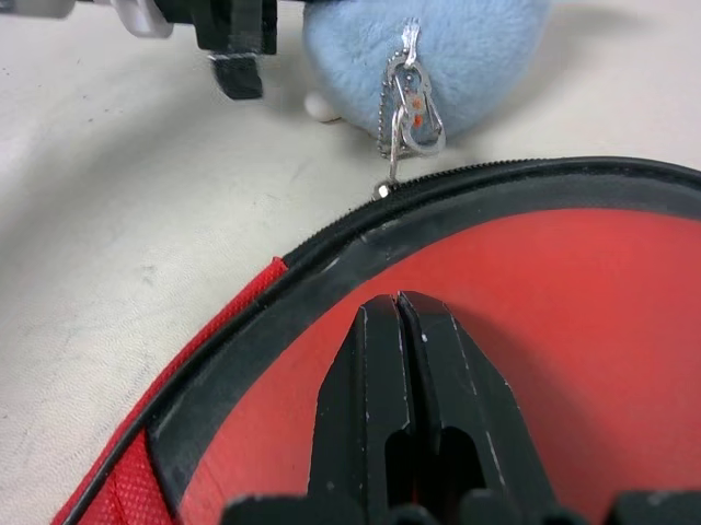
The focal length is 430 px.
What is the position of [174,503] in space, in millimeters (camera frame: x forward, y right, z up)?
(88, -35, -50)

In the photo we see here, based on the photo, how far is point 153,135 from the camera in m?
0.20

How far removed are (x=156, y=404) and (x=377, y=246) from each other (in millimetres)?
66

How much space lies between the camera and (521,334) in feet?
0.34

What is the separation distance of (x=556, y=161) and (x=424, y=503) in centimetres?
10.2

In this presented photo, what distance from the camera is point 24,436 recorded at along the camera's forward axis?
12.3 cm

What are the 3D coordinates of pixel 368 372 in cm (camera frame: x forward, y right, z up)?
(6.9, 0.4, -1.8)

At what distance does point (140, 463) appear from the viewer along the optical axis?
0.09 meters

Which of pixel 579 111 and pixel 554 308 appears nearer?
pixel 554 308

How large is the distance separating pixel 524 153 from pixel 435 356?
11.1 centimetres

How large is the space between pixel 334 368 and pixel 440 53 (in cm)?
9.8

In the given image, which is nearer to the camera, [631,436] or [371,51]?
[631,436]

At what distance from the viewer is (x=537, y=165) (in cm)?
12.4

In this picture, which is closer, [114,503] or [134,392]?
[114,503]

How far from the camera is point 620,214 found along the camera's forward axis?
0.12m

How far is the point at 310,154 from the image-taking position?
17.5 centimetres

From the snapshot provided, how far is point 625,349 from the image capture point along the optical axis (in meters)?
0.10

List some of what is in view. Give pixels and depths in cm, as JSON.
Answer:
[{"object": "blue plush zipper charm", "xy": [438, 45], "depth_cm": 12.4}]
